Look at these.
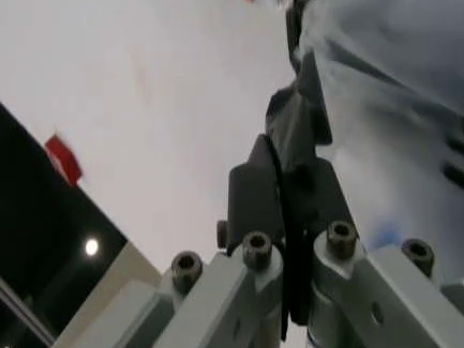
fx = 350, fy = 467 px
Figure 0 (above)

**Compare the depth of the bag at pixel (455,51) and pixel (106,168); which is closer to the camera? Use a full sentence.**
Of pixel (106,168) and the bag at pixel (455,51), the one nearer the lens is the bag at pixel (455,51).

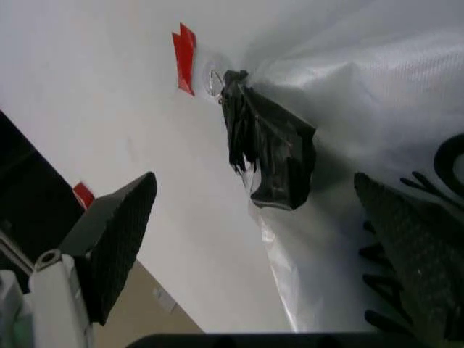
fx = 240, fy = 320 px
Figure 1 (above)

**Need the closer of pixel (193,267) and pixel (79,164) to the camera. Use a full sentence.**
Weighing pixel (193,267) against pixel (79,164) for camera distance, the nearer is pixel (193,267).

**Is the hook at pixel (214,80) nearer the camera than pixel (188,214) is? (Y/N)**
Y

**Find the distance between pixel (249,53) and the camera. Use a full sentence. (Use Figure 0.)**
The distance between the camera and pixel (249,53) comes out to 32.9 cm.

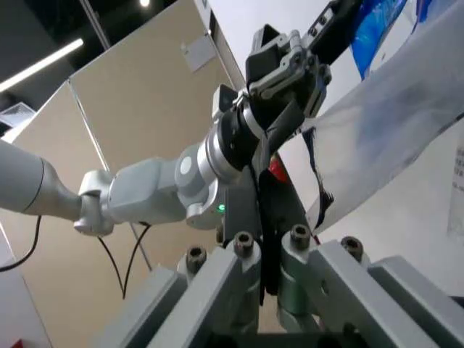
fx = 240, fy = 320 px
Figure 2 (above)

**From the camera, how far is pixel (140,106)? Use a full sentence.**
Measured from the camera, pixel (140,106) is 213.6 cm away.

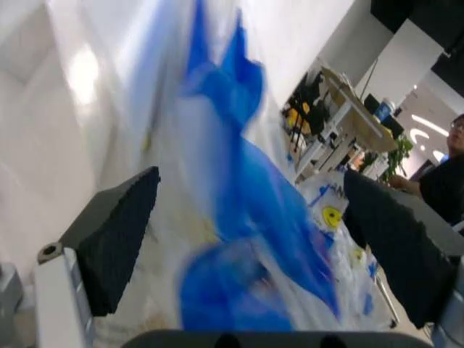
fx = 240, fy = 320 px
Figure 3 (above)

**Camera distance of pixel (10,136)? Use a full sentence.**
Relative to the camera, pixel (10,136) sits at a depth of 20.6 cm.

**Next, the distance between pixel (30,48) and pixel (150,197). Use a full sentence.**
The distance from pixel (30,48) to pixel (150,197) is 17.5 cm.

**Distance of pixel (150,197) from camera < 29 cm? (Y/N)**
Y

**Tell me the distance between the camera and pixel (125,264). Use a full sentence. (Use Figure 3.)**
The estimated depth of pixel (125,264) from the camera is 9.4 cm.

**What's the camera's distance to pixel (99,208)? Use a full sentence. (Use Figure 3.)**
The depth of pixel (99,208) is 8.6 cm.

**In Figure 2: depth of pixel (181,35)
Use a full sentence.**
The distance from the camera to pixel (181,35) is 217.0 cm.

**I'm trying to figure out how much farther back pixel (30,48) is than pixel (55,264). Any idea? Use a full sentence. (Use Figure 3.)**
From the viewpoint, pixel (30,48) is farther than pixel (55,264) by approximately 13.0 cm.

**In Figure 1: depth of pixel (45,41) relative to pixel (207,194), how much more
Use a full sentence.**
Behind pixel (207,194), at a greater camera distance, sits pixel (45,41), by 9.9 cm.

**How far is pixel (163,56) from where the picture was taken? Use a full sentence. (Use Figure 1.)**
The camera depth at pixel (163,56) is 29.3 cm.

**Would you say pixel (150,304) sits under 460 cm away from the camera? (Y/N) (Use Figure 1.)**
Y

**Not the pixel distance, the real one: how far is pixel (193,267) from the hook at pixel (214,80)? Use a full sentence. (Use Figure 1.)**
The distance of pixel (193,267) from the hook at pixel (214,80) is about 42.9 cm.

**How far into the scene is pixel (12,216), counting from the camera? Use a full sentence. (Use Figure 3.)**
From the lens, pixel (12,216) is about 20.1 cm away.

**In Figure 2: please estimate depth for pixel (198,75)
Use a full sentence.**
The distance between the lens and pixel (198,75) is 217.2 cm.

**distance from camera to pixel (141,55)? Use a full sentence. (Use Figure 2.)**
Measured from the camera, pixel (141,55) is 214.7 cm away.

